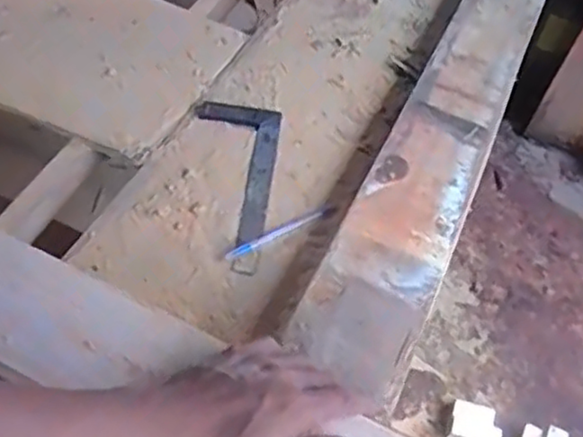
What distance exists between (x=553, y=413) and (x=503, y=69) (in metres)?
0.951

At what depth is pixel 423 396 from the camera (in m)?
1.539

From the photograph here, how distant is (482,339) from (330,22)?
97.8 centimetres

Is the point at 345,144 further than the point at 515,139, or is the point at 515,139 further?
the point at 515,139

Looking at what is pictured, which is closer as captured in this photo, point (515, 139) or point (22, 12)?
point (22, 12)

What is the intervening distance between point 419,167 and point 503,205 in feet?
4.064

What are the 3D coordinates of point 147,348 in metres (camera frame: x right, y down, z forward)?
(-0.105, 0.094, 0.481)

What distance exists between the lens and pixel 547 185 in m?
2.050

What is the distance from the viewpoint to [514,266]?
71.05 inches

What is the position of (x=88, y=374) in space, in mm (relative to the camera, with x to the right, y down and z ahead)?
(-144, 111, 469)

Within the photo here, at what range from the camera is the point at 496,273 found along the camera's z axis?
1789 mm

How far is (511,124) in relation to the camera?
2.158 metres

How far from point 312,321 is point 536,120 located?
5.610 feet

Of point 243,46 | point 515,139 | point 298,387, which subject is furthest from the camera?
point 515,139

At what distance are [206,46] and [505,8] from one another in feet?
1.568

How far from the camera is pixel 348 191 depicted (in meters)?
0.794

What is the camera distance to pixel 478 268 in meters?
1.791

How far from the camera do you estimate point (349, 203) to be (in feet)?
2.499

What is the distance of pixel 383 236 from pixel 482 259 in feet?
3.810

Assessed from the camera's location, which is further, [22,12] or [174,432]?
[22,12]

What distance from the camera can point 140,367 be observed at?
47.1 cm

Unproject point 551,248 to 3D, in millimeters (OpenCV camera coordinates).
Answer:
(720, 84, 1855)

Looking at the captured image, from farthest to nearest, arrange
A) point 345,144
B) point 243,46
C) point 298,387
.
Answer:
point 243,46, point 345,144, point 298,387
